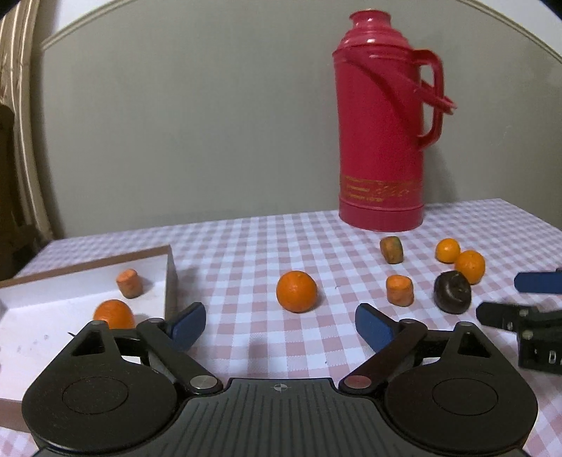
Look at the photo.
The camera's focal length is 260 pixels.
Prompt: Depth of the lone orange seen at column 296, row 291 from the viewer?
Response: Somewhere near 23.0cm.

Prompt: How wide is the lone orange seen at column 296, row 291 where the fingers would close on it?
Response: That'd be about 3.9cm.

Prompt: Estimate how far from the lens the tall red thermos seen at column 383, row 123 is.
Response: Somewhere near 32.6cm.

